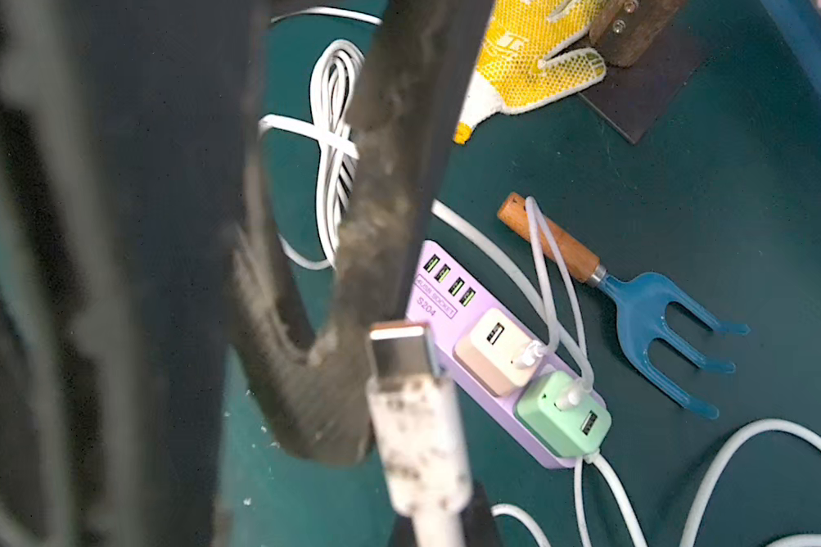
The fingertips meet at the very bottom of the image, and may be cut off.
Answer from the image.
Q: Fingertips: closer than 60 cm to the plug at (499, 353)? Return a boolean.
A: true
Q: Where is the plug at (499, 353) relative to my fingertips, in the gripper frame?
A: 4.1 cm to the right / 14.8 cm down / 21.6 cm forward
